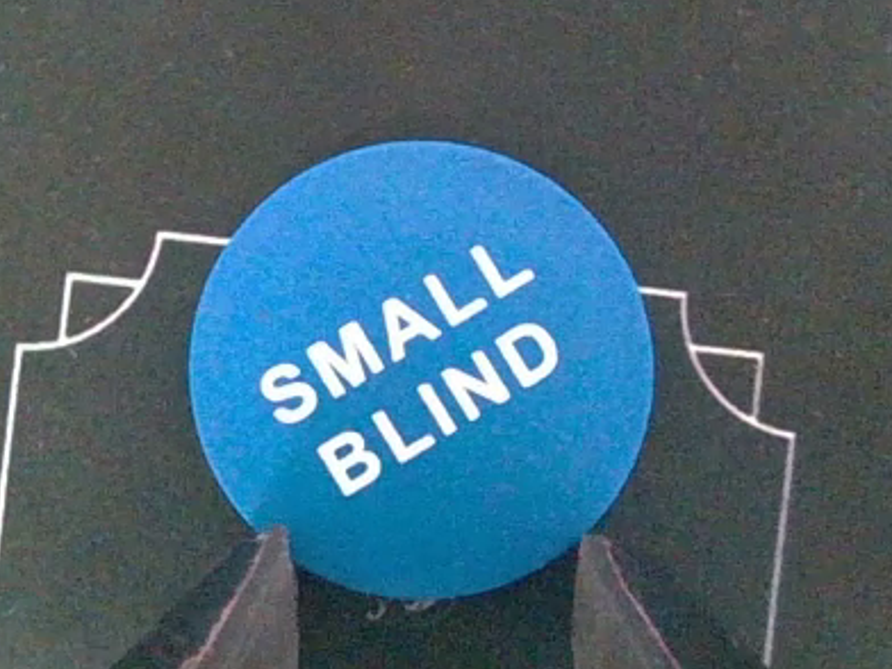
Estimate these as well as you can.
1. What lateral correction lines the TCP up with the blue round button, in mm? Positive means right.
-1
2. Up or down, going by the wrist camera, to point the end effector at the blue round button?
up
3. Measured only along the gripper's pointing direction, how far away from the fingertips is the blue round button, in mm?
6
